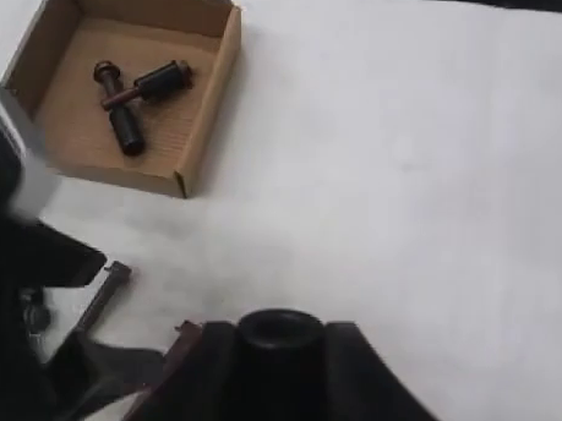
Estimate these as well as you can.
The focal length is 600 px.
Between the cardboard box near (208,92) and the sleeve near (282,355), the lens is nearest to the sleeve.
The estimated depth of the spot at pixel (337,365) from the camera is 0.100 m.
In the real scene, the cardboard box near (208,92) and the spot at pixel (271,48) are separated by 0.097 m, point to point.
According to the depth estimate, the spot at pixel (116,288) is 0.419 m from the camera.
